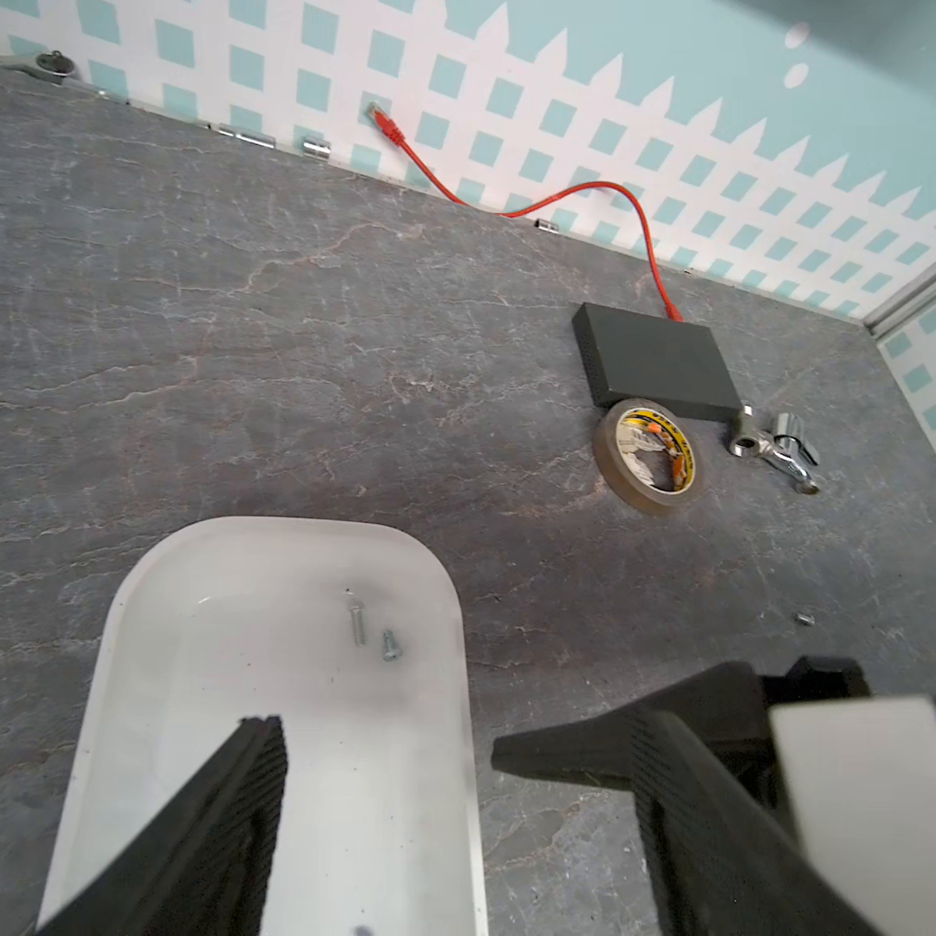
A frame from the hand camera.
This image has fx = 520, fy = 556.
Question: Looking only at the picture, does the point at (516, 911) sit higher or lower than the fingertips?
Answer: lower

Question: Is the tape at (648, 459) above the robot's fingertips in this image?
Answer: yes

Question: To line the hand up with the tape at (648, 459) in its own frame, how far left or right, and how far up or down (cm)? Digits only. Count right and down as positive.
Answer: (+17.6, +12.4)

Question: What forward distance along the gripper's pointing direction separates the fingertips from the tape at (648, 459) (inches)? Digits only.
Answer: 13.7

